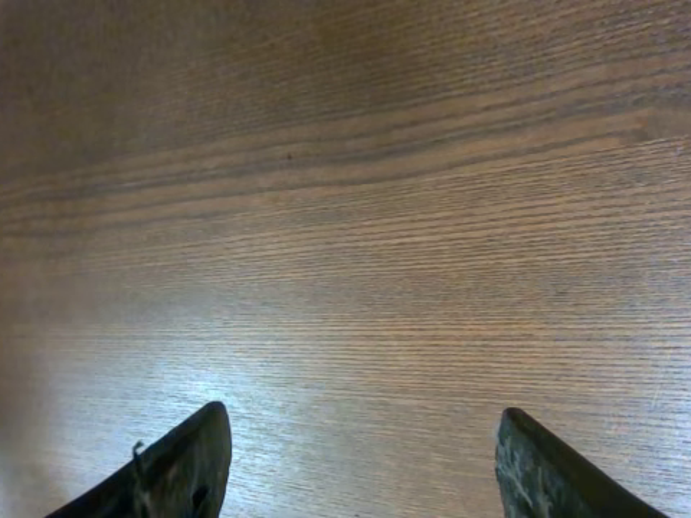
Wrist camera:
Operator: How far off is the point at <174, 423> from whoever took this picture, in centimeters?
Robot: 29.5
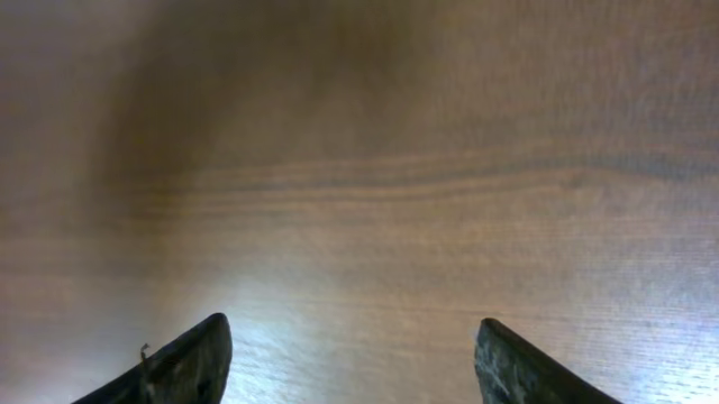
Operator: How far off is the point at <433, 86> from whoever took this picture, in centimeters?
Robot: 21.7
